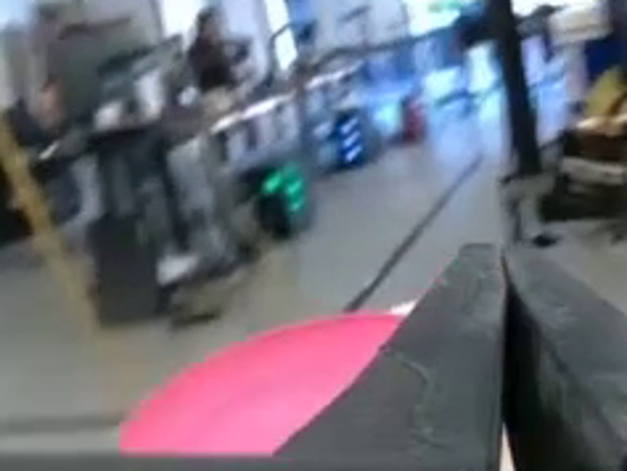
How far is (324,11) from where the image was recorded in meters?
5.228

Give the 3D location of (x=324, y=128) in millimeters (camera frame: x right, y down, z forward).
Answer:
(78, -673, 5338)

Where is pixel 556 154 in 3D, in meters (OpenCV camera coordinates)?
(0.346, -0.114, 1.179)

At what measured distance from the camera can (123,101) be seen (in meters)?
4.163

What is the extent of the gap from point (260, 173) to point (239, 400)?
14.426 feet

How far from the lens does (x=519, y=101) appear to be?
1.188 metres

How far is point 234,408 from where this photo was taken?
544 mm

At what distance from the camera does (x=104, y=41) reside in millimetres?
4218

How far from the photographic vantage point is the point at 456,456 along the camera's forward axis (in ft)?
0.195

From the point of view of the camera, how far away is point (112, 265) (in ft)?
13.174

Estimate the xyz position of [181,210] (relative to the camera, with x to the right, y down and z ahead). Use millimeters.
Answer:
(-660, -140, 4520)

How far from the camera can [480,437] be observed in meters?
0.063

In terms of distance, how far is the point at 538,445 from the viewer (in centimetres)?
8.3
